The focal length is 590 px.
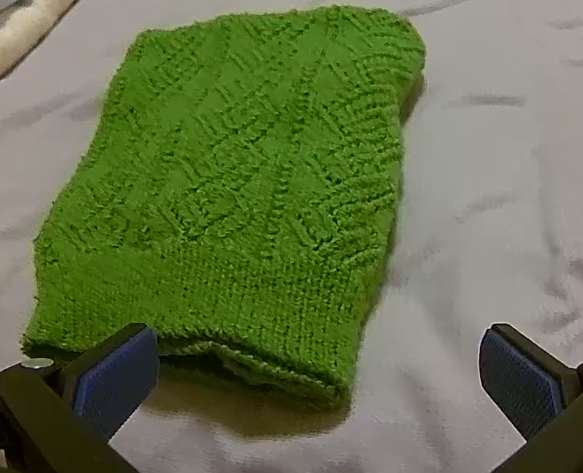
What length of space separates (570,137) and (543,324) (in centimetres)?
15.3

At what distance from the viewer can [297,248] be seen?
0.884 feet

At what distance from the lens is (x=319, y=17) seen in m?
0.395

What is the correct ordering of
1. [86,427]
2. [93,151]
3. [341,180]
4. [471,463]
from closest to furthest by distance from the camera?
[86,427] → [471,463] → [341,180] → [93,151]

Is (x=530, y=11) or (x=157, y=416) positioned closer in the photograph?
(x=157, y=416)

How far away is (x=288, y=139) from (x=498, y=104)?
0.175m

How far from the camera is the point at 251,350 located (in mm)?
240

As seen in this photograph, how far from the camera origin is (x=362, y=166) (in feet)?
0.978

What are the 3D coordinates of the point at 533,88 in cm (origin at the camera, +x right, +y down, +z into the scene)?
(17.9, -10.8, 40.4)

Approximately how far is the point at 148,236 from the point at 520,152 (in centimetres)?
22.6

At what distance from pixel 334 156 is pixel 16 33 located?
48.4 cm

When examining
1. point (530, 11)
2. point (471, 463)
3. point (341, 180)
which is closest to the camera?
point (471, 463)

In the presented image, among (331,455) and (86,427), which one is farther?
(331,455)

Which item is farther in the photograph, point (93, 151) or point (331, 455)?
point (93, 151)

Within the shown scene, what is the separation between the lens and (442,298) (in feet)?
0.912

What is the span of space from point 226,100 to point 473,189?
6.15 inches

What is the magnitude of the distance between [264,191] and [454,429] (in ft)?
0.471

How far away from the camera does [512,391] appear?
11.3 centimetres

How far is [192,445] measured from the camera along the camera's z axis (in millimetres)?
249

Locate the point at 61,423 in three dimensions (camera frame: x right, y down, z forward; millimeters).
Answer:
(-32, 26, 76)

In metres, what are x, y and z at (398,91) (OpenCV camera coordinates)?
(0.066, -0.089, 0.353)

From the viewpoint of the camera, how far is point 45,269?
0.293 meters

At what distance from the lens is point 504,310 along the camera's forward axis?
0.266m
